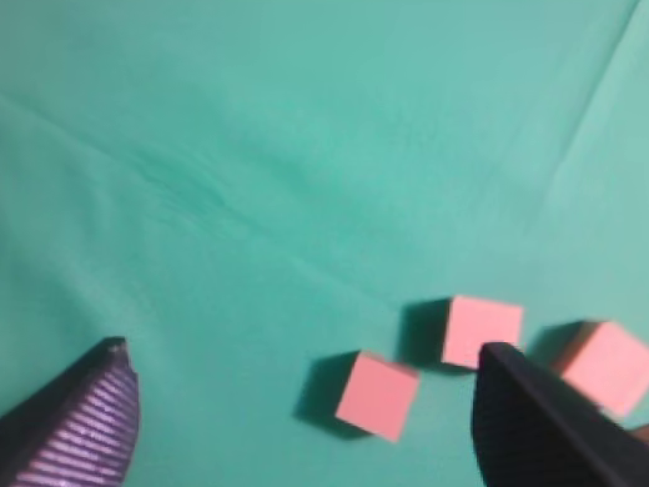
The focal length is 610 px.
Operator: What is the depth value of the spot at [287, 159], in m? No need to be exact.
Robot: 0.35 m.
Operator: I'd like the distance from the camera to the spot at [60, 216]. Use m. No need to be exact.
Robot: 0.36 m.
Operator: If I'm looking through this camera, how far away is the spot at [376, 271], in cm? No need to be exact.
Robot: 33 cm.
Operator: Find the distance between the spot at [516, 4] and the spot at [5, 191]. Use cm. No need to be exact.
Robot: 32 cm.
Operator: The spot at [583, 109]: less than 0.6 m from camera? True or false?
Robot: True.
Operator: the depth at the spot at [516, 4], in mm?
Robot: 335 mm.
